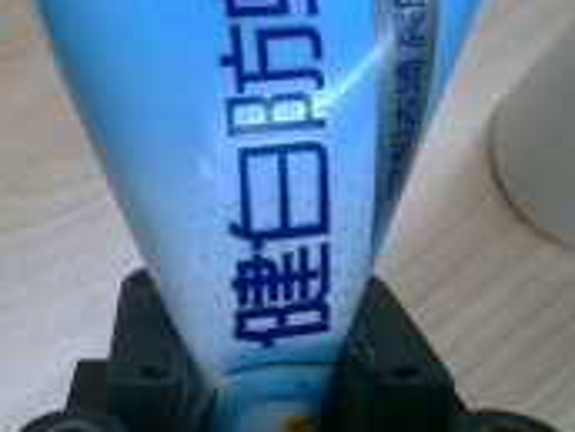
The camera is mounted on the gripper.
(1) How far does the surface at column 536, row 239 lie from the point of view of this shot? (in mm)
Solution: roughly 263 mm
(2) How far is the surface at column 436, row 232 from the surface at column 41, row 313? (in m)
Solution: roughly 0.137 m
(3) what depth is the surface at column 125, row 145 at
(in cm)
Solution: roughly 7.4 cm
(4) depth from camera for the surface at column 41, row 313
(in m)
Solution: roughly 0.233 m
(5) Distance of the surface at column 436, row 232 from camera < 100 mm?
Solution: no
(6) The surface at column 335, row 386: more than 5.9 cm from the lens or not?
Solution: yes
